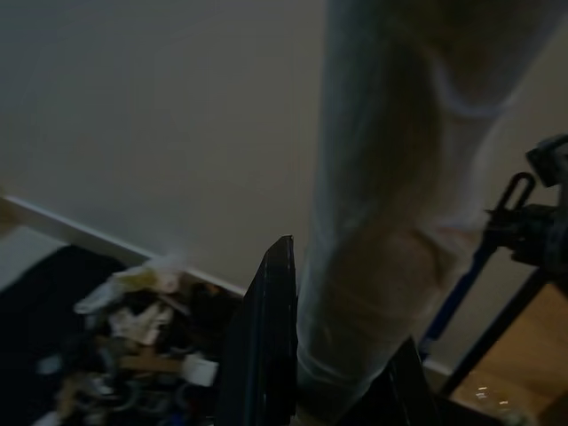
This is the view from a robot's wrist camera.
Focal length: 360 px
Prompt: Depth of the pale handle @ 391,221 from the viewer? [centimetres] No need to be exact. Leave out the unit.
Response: 10

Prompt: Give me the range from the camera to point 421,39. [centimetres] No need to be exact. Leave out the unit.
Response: 7

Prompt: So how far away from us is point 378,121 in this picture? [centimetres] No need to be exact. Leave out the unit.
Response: 8

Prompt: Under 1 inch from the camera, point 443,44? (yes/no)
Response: no

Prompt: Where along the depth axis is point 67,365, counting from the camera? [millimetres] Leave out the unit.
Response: 888

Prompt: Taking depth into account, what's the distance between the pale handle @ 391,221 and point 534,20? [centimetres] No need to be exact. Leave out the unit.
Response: 5

